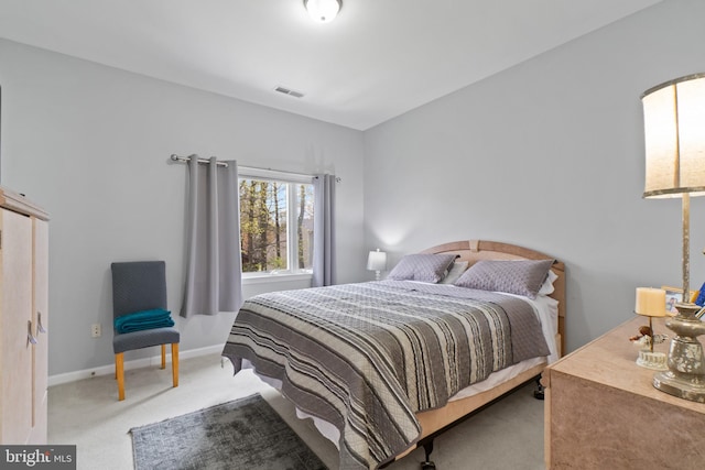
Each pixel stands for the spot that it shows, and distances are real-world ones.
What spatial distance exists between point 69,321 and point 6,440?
2.38 metres

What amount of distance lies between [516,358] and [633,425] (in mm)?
1202

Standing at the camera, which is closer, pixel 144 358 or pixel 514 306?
pixel 514 306

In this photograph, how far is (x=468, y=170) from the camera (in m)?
3.45

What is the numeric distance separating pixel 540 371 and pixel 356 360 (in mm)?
1708

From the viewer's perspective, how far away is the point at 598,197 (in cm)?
252

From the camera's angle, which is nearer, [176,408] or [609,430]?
[609,430]

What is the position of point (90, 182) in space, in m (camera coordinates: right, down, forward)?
(-2.32, -0.47, 2.88)

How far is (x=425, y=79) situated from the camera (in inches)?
129

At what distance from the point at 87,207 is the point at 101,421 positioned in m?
1.78

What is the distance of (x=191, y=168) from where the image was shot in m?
3.32

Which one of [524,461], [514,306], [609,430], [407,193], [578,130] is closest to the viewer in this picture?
[609,430]

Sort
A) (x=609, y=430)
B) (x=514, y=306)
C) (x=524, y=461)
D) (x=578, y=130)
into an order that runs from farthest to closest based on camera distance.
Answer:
(x=578, y=130), (x=514, y=306), (x=524, y=461), (x=609, y=430)

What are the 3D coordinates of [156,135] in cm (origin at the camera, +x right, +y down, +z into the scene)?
(-192, -97, 318)

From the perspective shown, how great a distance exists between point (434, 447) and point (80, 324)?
3030mm

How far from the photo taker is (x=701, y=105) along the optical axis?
0.82 m

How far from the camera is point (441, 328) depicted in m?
1.75

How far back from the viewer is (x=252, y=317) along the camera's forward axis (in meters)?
2.35

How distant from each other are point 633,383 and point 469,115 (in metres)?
3.03

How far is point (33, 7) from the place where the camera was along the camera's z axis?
2.21m

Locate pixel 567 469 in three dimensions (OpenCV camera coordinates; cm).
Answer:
(67, 73, 101)

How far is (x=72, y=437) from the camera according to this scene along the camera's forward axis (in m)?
1.95

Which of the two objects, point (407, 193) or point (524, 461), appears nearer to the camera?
point (524, 461)
